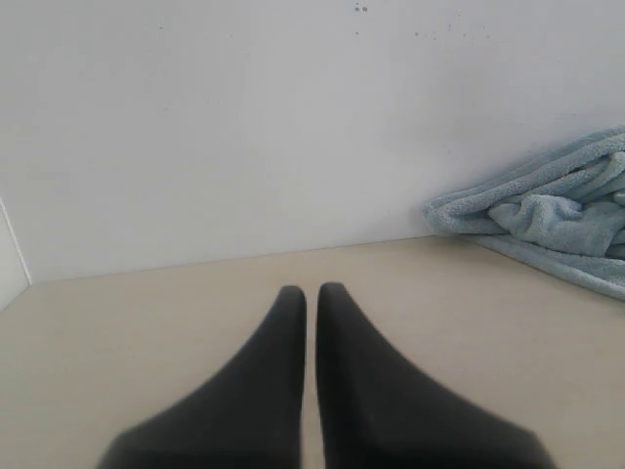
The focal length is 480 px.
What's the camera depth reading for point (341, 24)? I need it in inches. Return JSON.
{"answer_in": 23.7}
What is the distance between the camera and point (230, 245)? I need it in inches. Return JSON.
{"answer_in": 28.1}
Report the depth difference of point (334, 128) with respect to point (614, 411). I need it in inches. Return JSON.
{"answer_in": 11.0}
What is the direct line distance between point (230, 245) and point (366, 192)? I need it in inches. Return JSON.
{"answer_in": 8.5}
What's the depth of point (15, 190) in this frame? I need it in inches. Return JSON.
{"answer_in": 26.9}
